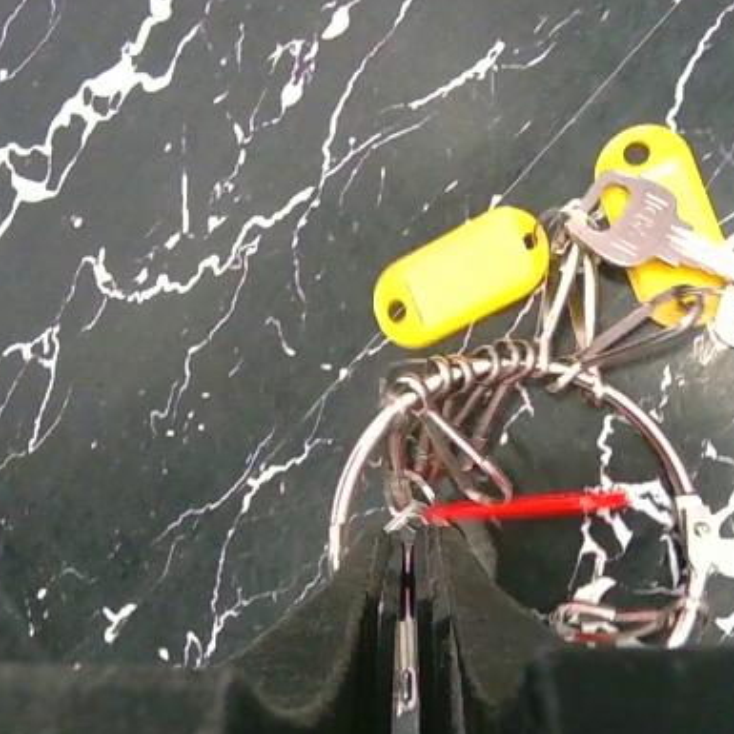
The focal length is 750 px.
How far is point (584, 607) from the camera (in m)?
0.180
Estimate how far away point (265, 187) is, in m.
0.211
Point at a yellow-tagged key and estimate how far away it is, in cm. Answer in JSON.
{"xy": [485, 265], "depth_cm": 17.9}
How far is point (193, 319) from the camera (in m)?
0.219
